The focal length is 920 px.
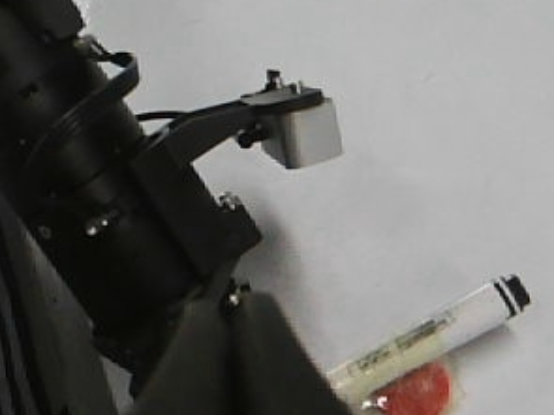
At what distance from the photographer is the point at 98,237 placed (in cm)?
32.8

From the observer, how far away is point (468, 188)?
0.417 meters

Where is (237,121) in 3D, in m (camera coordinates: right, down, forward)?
(-0.015, -0.034, 0.356)

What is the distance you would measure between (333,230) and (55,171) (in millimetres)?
154

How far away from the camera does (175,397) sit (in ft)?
0.289

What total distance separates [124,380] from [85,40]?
0.170 meters

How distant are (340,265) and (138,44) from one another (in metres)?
0.227

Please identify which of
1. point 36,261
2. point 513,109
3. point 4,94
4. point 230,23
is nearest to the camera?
point 4,94

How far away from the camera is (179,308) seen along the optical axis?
0.332 metres

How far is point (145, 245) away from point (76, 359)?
4.87 inches

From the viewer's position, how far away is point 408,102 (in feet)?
1.499

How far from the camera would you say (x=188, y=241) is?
33.7cm

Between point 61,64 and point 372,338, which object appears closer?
point 61,64

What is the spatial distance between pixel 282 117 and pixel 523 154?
126 mm

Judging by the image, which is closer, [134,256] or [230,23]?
[134,256]

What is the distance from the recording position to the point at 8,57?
1.030 ft

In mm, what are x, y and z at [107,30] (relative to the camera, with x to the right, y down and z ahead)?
(-110, -115, 586)

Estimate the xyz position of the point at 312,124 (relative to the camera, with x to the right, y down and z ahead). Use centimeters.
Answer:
(1.4, -3.2, 35.5)

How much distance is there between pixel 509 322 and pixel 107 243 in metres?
0.163

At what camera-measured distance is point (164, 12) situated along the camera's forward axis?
0.576 m

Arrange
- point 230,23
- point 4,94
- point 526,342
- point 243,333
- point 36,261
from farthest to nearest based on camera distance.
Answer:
point 230,23 > point 36,261 > point 526,342 > point 4,94 > point 243,333

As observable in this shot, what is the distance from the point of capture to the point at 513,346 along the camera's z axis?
0.371m
